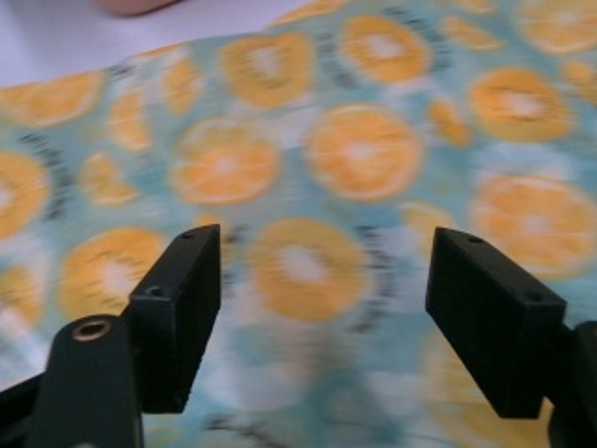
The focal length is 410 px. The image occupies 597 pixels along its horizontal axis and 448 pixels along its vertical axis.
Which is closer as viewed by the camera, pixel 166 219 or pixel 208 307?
pixel 208 307

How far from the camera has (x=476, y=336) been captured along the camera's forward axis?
0.271 feet

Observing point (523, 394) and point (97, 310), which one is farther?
point (97, 310)

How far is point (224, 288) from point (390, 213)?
75 millimetres

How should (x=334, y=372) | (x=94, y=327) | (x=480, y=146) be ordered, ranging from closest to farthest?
(x=94, y=327) → (x=334, y=372) → (x=480, y=146)

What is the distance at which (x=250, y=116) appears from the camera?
197 millimetres

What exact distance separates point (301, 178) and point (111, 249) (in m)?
0.09

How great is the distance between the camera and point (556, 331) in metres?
0.07

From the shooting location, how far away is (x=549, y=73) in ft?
0.66

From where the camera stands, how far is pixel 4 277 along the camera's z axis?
15.9 cm

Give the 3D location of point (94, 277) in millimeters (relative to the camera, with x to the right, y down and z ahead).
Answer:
(-82, 21, 159)

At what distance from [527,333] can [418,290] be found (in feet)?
0.28

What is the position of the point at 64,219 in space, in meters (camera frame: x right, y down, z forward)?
(-0.102, -0.002, 0.172)

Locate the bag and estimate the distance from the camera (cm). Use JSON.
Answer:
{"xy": [357, 152], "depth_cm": 18.7}

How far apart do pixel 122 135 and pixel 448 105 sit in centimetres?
15.9

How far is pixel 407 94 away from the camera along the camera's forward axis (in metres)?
0.20

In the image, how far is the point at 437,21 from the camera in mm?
220

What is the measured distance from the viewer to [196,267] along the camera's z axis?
0.269ft
